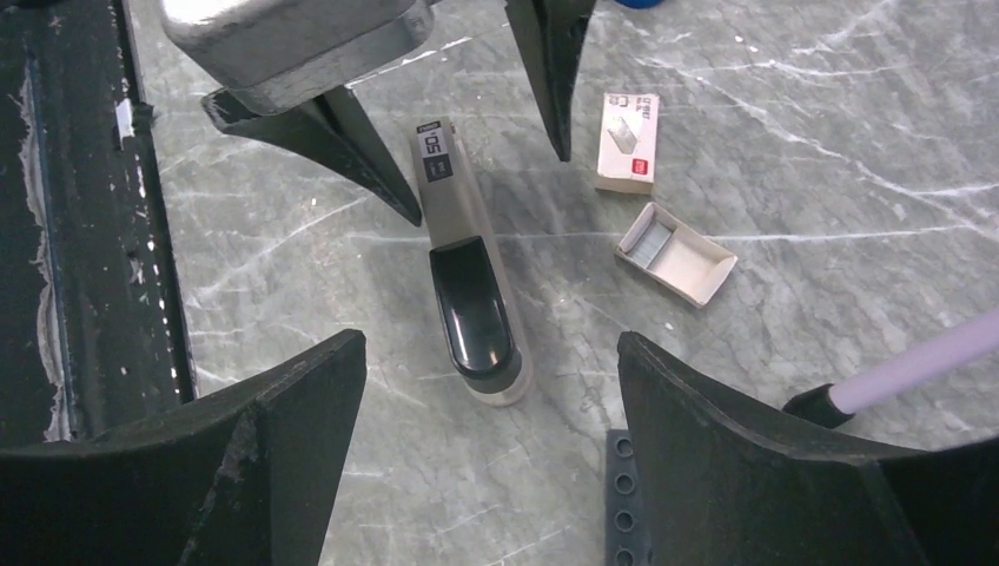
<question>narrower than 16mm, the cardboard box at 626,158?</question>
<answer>no</answer>
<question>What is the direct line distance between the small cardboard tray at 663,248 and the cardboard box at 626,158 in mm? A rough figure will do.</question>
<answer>51</answer>
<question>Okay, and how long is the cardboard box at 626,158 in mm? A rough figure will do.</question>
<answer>54</answer>
